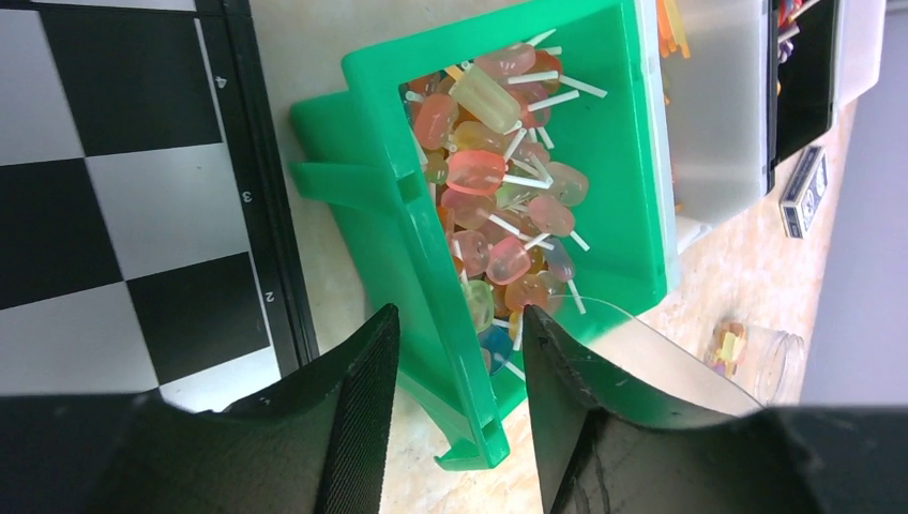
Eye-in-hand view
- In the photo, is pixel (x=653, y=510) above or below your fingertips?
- below
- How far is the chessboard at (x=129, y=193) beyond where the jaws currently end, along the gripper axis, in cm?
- 1.6 cm
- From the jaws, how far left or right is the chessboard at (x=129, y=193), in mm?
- left: 95 mm
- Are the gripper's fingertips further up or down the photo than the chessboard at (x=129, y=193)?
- down
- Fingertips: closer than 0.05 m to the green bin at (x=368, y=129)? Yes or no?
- no
